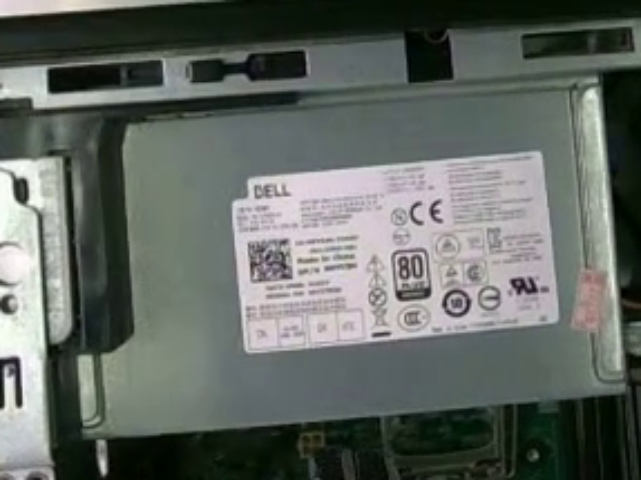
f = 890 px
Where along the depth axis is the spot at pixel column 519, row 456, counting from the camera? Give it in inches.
approx. 14.4 in
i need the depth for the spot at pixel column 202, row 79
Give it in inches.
approx. 8.0 in
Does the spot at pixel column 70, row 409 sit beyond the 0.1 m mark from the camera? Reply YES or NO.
YES
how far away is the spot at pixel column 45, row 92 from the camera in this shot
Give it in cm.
approx. 20.2 cm
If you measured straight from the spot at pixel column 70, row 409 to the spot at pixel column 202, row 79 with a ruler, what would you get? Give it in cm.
approx. 8.4 cm
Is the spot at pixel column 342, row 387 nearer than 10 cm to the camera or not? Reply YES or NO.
NO
